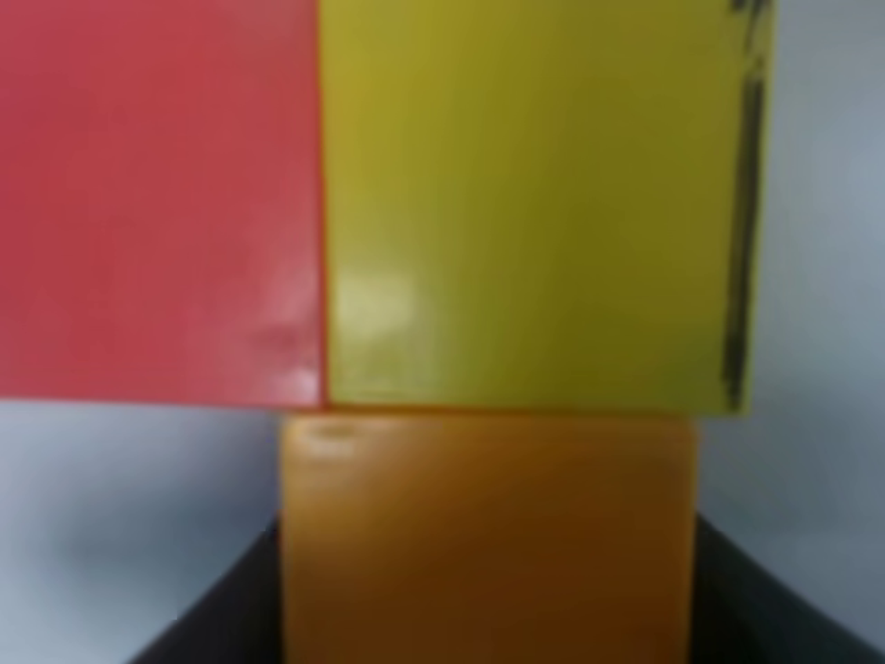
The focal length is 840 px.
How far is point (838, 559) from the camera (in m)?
0.115
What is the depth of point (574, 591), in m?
0.082
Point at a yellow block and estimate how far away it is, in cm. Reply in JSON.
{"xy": [533, 201], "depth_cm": 7.2}
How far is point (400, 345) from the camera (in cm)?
7.5
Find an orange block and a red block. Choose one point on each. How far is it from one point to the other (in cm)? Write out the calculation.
Orange block: at (487, 533), depth ≈ 8.1 cm
Red block: at (161, 192), depth ≈ 7.1 cm
Gap across the image ≈ 4.2 cm
Depth gap = 8.1 − 7.1 = 1.0 cm
Distance = √(gap across the image² + depth gap²) = √(4.2² + 1.0²) = 4.3 cm
